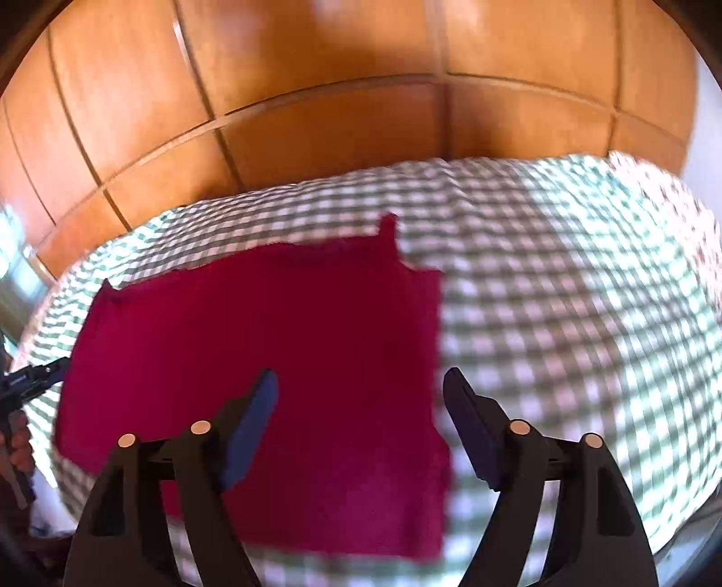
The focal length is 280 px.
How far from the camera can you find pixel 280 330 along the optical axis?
22.7 cm

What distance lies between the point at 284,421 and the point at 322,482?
0.167 ft

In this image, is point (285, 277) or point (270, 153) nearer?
point (285, 277)

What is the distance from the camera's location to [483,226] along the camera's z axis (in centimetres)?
28.2

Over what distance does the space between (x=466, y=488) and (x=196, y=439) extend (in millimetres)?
154

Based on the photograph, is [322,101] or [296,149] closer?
[322,101]

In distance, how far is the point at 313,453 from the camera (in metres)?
0.16

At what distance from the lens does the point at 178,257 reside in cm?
34.8

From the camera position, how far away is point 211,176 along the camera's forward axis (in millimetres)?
472

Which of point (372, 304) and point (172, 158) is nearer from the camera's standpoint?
point (372, 304)

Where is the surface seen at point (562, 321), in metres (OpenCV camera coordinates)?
(0.178, 0.016, 0.201)

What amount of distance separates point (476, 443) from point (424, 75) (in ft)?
1.57

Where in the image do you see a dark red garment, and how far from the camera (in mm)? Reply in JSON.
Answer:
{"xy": [270, 325], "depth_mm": 230}

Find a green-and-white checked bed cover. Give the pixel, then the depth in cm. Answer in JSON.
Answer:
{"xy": [563, 294], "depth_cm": 22.0}

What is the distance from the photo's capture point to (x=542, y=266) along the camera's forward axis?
244mm

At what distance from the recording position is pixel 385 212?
316 millimetres

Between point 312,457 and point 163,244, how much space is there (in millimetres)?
441

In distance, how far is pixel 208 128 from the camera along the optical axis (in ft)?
1.28

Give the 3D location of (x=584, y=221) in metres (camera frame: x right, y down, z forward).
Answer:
(0.298, -0.110, 0.274)
